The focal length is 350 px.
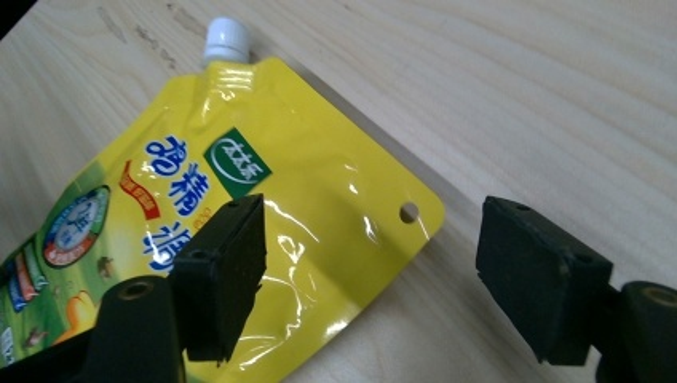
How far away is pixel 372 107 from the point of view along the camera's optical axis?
15.2 centimetres

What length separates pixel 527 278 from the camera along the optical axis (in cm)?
7.5

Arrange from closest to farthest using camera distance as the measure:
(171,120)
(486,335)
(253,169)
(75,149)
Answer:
1. (486,335)
2. (253,169)
3. (171,120)
4. (75,149)

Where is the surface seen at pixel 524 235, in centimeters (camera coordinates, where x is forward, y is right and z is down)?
(7.6, 4.1, 1.0)

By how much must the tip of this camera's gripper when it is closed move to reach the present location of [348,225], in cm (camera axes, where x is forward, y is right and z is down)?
(1.5, -0.5, 0.6)

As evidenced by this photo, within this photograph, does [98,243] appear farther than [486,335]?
Yes

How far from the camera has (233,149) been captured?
148mm

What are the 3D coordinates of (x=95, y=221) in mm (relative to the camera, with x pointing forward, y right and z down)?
(156, -110, 13)

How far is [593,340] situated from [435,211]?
0.065m

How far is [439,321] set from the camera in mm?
121

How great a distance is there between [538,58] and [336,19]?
94mm

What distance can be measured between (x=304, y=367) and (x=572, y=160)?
124mm

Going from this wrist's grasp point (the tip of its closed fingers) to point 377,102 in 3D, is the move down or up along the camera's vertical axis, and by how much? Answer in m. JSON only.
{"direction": "up", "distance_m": 0.045}

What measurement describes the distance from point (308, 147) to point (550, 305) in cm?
9.8

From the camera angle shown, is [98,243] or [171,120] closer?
[98,243]

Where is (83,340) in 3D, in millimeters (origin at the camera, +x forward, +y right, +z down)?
(57, -42, 25)

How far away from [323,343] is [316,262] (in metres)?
0.028

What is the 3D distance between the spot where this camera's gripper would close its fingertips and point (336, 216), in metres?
0.019

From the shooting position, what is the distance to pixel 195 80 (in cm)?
17.4

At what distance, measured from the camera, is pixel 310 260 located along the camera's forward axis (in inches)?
4.99

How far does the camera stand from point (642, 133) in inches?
4.64

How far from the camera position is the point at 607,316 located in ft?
0.207

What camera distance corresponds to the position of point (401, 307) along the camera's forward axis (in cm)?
12.6

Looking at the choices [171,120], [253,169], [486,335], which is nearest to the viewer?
[486,335]

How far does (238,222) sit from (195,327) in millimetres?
24

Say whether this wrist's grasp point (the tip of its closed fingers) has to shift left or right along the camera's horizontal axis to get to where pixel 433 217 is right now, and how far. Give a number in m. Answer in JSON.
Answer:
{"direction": "right", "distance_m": 0.026}

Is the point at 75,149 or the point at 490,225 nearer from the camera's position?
the point at 490,225
